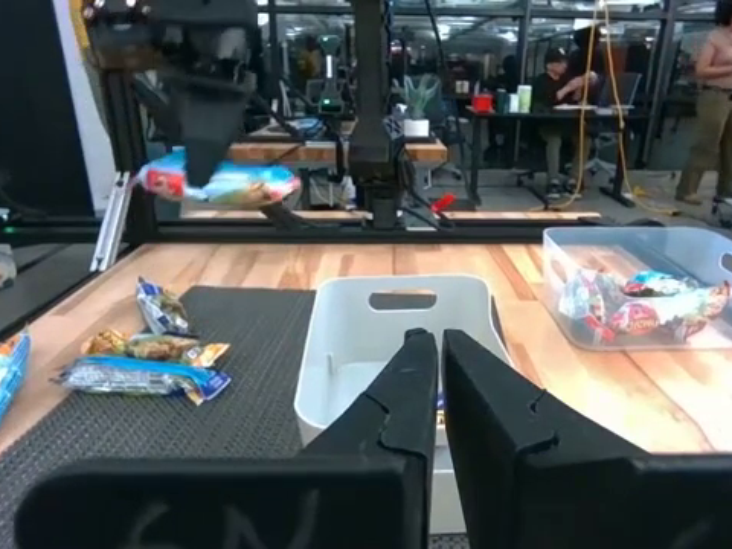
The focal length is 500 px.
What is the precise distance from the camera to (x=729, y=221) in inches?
128.34

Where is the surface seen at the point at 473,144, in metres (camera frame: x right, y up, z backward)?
(0.775, 0.936, -3.529)

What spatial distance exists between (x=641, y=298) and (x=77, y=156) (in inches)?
120.04

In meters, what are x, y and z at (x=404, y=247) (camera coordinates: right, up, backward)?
(0.059, 0.040, -0.742)

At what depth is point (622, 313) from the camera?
17.13 inches

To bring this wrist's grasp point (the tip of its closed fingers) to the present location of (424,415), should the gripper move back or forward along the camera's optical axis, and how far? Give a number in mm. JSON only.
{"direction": "back", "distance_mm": 40}

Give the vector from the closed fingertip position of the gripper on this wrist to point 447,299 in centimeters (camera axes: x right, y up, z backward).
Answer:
(5.2, -0.3, -31.5)

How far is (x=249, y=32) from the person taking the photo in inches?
12.66

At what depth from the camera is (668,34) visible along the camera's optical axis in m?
3.335

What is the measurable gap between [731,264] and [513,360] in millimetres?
271

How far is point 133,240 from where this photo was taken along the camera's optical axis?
0.774 metres

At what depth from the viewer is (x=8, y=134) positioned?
2.715m

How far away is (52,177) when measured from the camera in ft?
9.228

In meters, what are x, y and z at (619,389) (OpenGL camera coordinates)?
(0.210, -0.095, -0.396)

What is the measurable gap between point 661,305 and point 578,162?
371.6 cm

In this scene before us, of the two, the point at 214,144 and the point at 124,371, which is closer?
the point at 214,144

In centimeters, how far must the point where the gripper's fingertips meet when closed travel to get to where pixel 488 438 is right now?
3.7

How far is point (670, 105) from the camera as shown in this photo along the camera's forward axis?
3566 millimetres

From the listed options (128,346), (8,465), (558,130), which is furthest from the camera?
(558,130)

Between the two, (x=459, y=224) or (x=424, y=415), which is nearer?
(x=424, y=415)

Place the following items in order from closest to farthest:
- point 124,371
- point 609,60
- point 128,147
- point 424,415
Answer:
point 424,415
point 124,371
point 128,147
point 609,60

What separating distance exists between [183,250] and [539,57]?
11.431 feet

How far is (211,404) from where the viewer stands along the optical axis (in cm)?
39.2

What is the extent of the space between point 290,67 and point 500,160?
1745 mm

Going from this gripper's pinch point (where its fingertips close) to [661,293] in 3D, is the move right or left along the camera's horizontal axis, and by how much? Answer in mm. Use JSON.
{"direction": "right", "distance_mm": 254}

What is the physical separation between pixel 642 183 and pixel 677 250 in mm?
4061

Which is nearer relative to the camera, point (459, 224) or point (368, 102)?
point (368, 102)
